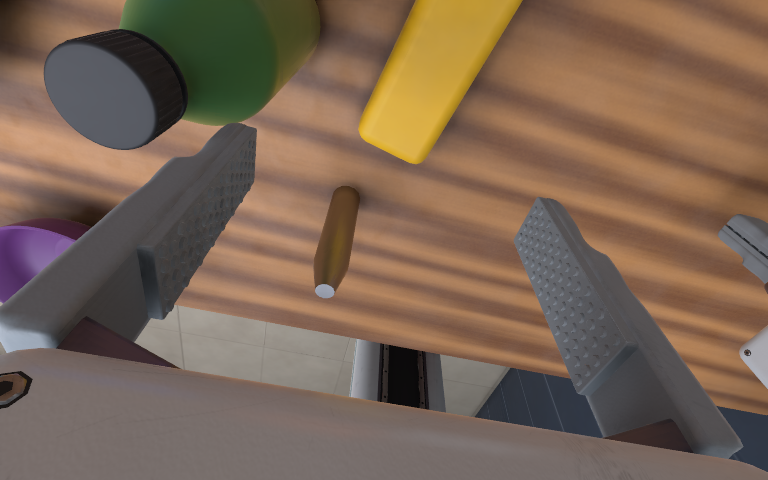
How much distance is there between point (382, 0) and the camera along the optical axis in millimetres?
242

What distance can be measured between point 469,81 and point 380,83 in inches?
2.24

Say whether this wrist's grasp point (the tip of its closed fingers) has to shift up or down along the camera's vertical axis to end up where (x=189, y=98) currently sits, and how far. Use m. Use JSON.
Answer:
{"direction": "up", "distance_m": 0.029}

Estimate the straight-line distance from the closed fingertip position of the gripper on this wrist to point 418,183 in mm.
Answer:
177

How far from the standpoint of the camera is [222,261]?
375 mm

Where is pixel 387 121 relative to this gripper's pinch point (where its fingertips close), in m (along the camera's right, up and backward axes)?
(-0.002, 0.061, -0.113)

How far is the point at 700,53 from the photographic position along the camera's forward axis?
254mm

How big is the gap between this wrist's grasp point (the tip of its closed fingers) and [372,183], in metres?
0.177

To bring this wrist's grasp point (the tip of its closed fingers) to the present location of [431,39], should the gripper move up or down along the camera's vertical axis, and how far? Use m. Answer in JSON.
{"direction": "up", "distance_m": 0.100}

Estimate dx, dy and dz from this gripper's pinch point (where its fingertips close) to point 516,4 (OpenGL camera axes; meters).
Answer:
(0.071, 0.115, -0.073)

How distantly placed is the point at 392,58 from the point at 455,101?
0.049m

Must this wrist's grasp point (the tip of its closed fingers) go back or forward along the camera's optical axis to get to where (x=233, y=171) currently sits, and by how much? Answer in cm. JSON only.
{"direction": "back", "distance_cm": 2.8}

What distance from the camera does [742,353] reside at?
0.253m

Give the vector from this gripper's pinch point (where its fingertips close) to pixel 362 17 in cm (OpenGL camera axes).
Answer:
(-1.9, 12.5, -10.3)

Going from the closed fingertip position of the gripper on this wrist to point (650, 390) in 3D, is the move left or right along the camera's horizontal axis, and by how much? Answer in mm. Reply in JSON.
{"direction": "right", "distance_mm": 54}

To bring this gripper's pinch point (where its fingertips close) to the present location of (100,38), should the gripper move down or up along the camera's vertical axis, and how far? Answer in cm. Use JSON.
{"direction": "up", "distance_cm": 3.4}

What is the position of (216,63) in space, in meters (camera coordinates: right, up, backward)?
(-0.059, 0.062, -0.135)

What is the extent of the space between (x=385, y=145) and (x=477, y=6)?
0.099 meters

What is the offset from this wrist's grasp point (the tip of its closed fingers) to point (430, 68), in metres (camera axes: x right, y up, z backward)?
(0.024, 0.087, -0.092)

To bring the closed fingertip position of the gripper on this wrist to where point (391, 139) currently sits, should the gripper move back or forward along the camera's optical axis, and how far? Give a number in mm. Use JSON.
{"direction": "forward", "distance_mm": 120}
